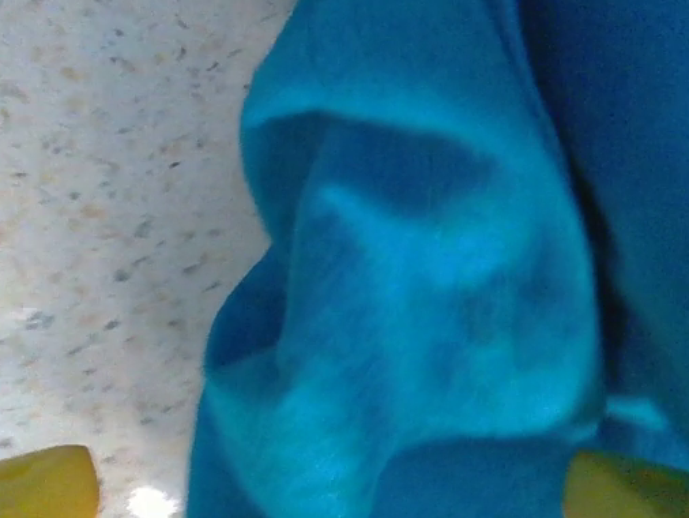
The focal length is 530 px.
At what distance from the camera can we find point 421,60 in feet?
0.255

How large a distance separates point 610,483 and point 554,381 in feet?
0.057

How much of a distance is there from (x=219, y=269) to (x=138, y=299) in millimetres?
20

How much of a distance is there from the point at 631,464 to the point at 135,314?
0.323ft

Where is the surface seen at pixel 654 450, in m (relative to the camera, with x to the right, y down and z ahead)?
(0.057, 0.035, 0.098)

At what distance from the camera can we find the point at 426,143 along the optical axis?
80 millimetres

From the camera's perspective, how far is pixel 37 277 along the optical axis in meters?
0.116

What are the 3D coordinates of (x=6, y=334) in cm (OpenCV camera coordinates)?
(-7.8, 1.7, 11.7)

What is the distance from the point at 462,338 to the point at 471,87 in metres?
0.039

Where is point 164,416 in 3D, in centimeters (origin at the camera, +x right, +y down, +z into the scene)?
(-4.0, 3.5, 11.5)

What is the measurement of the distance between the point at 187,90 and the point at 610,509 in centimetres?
10.9

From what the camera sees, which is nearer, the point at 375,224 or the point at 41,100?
the point at 375,224

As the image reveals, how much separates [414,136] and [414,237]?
0.015 m

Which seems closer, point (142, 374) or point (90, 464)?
point (90, 464)

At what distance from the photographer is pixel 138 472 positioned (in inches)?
4.55

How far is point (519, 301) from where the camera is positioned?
0.087m

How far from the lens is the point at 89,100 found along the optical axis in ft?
0.377

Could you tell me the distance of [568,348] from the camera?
0.290ft

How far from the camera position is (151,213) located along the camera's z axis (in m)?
0.114

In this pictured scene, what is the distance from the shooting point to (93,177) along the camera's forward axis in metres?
0.115
